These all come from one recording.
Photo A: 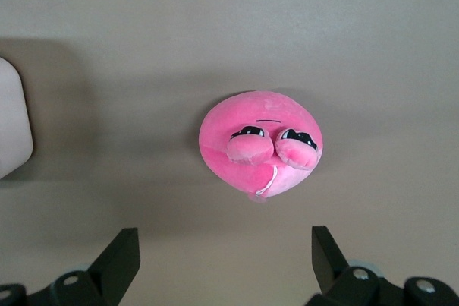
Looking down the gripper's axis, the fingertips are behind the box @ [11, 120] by 28.7 cm.
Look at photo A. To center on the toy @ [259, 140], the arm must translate right.
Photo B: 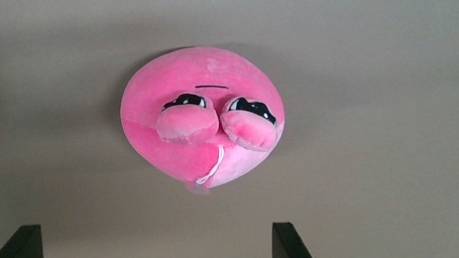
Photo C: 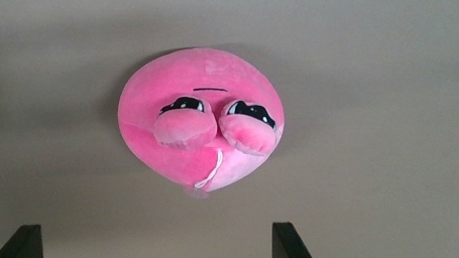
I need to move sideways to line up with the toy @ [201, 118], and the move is 2.7 cm right.
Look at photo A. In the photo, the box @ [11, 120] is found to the left of the gripper.
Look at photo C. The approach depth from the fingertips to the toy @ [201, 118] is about 16.5 cm.
